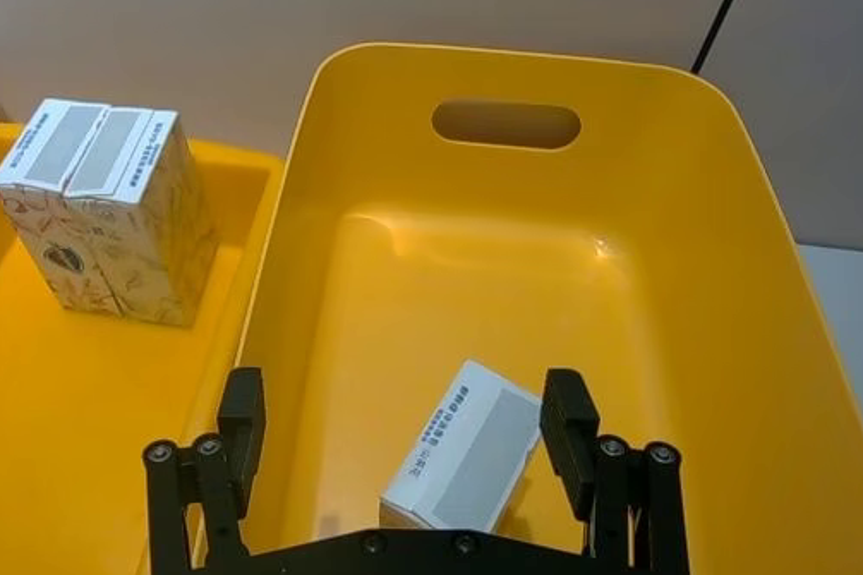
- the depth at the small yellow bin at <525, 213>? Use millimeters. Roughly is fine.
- about 411 millimeters
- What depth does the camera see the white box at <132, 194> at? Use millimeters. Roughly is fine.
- about 287 millimeters
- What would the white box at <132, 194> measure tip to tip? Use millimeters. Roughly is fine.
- about 112 millimeters
